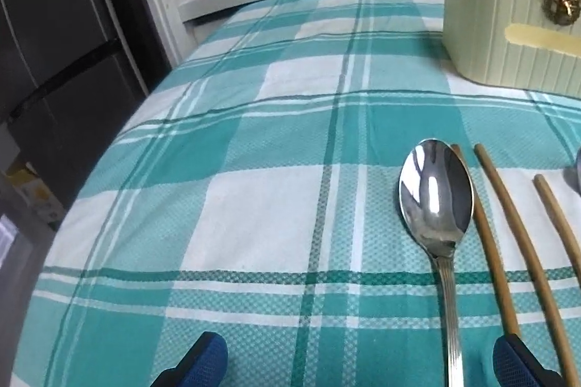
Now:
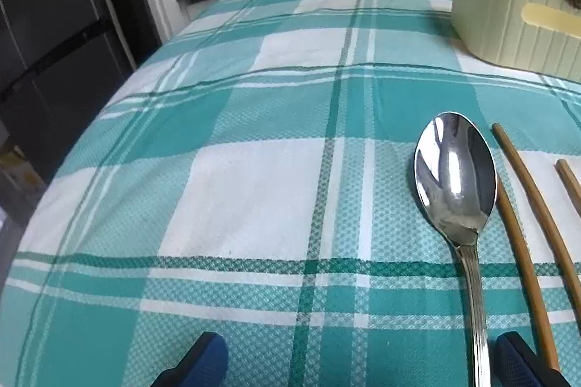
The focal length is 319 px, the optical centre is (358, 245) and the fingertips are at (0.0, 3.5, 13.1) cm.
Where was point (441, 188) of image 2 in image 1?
[421, 208]
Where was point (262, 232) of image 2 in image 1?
[270, 249]
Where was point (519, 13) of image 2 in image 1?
[502, 33]
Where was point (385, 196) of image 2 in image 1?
[374, 216]
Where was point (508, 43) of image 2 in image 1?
[493, 63]
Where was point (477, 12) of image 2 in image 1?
[464, 34]
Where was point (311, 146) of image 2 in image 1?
[311, 172]
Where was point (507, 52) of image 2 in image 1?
[493, 71]
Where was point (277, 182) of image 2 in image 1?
[282, 205]
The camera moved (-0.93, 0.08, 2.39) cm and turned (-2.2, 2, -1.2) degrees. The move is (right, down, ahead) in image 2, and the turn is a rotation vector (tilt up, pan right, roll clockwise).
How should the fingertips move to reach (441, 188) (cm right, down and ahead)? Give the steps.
In image 1: (421, 208)
Lens distortion: small
With the camera's turn undone = (421, 208) rotated by (2.2, -2, 1.2) degrees = (411, 197)
Shift in x = 411 − 441 = -30 px
Pixels from centre = 411 − 358 = 53 px
Depth = (focal length × move right − pixels from centre × move ahead) / shift = (319 × (-0.93) − 53 × 2.39) / (-30) = (-296.67 − 126.67) / (-30) = -423.34 / (-30) = 14.1 cm
Right of the camera ≈ 3.8 cm
Down from the camera ≈ -2.6 cm
Offset = (right, down, depth) − fingertips = (3.8, -2.6, 14.1) − (0.0, 3.5, 13.1) = (3.8, -6.1, 1.0) cm
If I closed now, would that point be between the fingertips? no
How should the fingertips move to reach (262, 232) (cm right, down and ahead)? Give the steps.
In image 1: (270, 249)
Lens distortion: small
With the camera's turn undone = (270, 249) rotated by (2.2, -2, 1.2) degrees = (258, 235)
Shift in x = 258 − 262 = -4 px, too small to triangulate
Estimated depth ≈ 13.9 cm
Right of the camera = (x − centre x) × depth / focal length = (262 − 358) × 13.9 / 319 = -4.2 cm
Down from the camera = (y − centre y) × depth / focal length = (232 − 245) × 13.9 / 319 = -0.6 cm
Offset = (right, down, depth) − fingertips = (-4.2, -0.6, 13.9) − (0.0, 3.5, 13.1) = (-4.2, -4.1, 0.8) cm
If I closed now, would that point be between the fingertips? no
